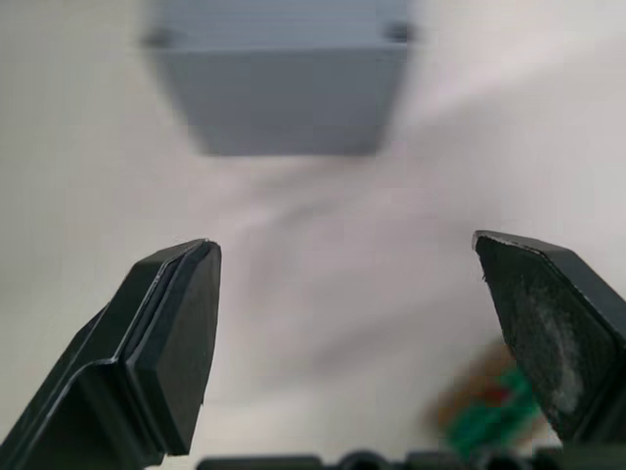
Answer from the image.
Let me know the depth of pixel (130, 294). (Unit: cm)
Roughly 6.6 centimetres.

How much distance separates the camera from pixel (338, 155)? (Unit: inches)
Depth: 5.8 inches.

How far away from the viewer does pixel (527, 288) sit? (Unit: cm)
Approximately 7.8 centimetres.

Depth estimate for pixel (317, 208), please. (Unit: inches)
5.5 inches from the camera.

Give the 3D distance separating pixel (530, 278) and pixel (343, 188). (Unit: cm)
About 7.7 centimetres apart.

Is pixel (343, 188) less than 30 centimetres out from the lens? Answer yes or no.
Yes

